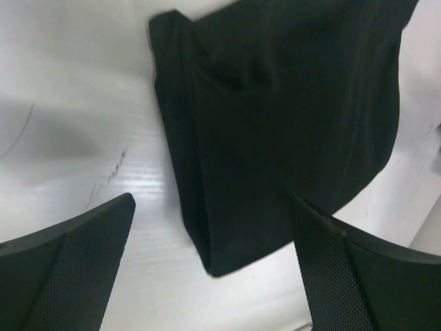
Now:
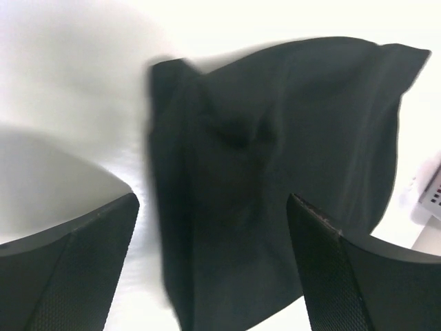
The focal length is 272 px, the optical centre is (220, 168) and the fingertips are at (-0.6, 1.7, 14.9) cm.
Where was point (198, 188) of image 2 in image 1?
[202, 131]
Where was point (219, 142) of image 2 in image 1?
[215, 86]
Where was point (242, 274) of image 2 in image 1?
[249, 209]
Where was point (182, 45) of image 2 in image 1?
out of view
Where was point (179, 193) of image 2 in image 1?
[186, 136]
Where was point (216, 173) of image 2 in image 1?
[216, 116]
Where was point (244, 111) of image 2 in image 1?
[234, 55]
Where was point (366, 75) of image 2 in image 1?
[353, 16]
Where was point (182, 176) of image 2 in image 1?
[187, 121]
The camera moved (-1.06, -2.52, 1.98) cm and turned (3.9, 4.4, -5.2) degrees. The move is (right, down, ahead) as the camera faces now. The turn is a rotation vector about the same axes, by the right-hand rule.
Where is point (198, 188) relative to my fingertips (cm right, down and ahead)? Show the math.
Match in image 1: (202, 131)
Lens distortion: small
Without the rotation = (202, 131) rotated by (-3.9, -4.4, 5.2) degrees = (184, 147)
Parallax in y = 147 - 188 = -41 px
Pixels from centre = 147 - 168 = -21 px
Depth = (focal length × move down - pixels from centre × move ahead) / parallax = (272 × (-2.52) - (-21) × 1.98) / (-41) = (-685.44 - (-41.58)) / (-41) = -643.86 / (-41) = 15.7 cm
Right of the camera = (x - centre x) × depth / focal length = (198 - 220) × 15.7 / 272 = -1.3 cm
Down from the camera = (y - centre y) × depth / focal length = (188 - 168) × 15.7 / 272 = 1.2 cm
From the fingertips = (right, down, depth) - fingertips = (-1.3, 1.2, 15.7) - (-0.6, 1.7, 14.9) = (-0.7, -0.5, 0.8) cm
Between the fingers? maybe
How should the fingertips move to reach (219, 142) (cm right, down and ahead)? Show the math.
Match in image 1: (215, 86)
Lens distortion: small
Without the rotation = (215, 86) rotated by (-3.9, -4.4, 5.2) degrees = (201, 105)
Parallax in y = 105 - 142 = -37 px
Pixels from centre = 105 - 168 = -63 px
Depth = (focal length × move down - pixels from centre × move ahead) / parallax = (272 × (-2.52) - (-63) × 1.98) / (-37) = (-685.44 - (-124.74)) / (-37) = -560.7 / (-37) = 15.2 cm
Right of the camera = (x - centre x) × depth / focal length = (219 - 220) × 15.2 / 272 = -0.1 cm
Down from the camera = (y - centre y) × depth / focal length = (142 - 168) × 15.2 / 272 = -1.5 cm
From the fingertips = (right, down, depth) - fingertips = (-0.1, -1.5, 15.2) - (-0.6, 1.7, 14.9) = (0.5, -3.2, 0.3) cm
Between the fingers? no
